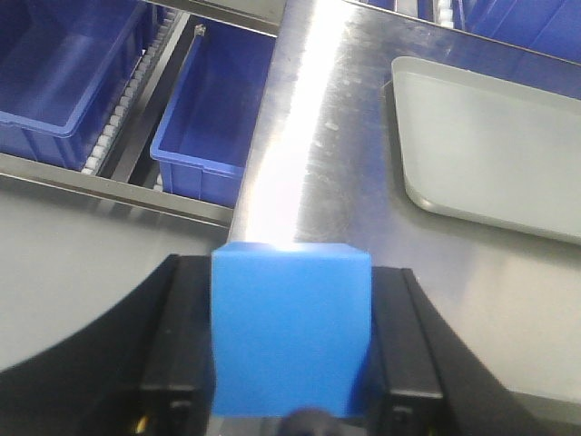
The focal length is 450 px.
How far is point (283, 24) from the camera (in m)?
0.52
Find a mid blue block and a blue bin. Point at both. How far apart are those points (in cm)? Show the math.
Mid blue block: at (291, 306), depth ≈ 9.3 cm
Blue bin: at (201, 145), depth ≈ 115.8 cm
Difference in the image plane ≈ 26.2 cm
Depth difference = 115.8 − 9.3 = 106.5 cm
Total distance = √(difference in the image plane² + depth difference²) = √(26.2² + 106.5²) = 109.7 cm
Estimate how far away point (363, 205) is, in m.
0.37
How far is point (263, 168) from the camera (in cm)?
37.7
